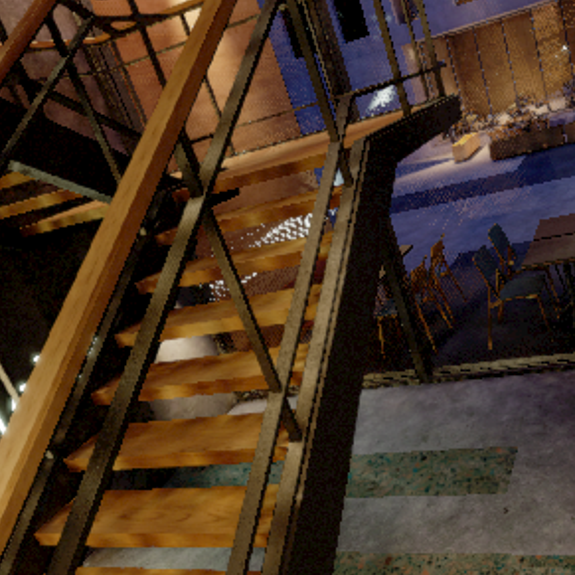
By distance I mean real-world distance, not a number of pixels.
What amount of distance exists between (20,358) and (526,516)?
3491 millimetres

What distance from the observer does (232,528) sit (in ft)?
7.15

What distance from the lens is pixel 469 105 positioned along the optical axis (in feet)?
89.3

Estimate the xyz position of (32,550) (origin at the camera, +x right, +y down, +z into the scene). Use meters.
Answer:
(-0.95, 1.03, 2.66)

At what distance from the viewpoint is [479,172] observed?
16080 millimetres

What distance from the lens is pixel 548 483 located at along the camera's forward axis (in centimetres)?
361

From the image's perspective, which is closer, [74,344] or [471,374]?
[74,344]

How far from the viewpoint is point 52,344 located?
152cm

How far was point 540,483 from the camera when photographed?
11.9ft

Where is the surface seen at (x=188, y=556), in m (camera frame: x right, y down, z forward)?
(-0.62, 1.81, 4.38)

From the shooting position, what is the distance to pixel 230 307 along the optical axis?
294cm

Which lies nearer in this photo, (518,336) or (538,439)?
(538,439)

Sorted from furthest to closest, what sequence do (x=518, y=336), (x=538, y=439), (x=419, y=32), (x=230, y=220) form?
(x=419, y=32) > (x=518, y=336) > (x=538, y=439) > (x=230, y=220)

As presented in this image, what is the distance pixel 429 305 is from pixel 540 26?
73.2 ft

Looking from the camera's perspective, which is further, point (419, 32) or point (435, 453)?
point (419, 32)

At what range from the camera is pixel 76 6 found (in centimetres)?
377

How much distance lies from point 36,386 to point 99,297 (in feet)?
0.77

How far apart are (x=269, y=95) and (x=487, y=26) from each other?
70.6ft

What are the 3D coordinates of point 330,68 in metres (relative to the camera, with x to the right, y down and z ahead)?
(0.36, -1.60, 4.75)

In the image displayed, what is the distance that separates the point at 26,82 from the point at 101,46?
251 centimetres

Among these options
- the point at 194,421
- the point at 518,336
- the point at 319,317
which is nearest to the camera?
the point at 319,317

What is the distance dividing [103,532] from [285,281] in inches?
205

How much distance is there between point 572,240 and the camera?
17.3 feet
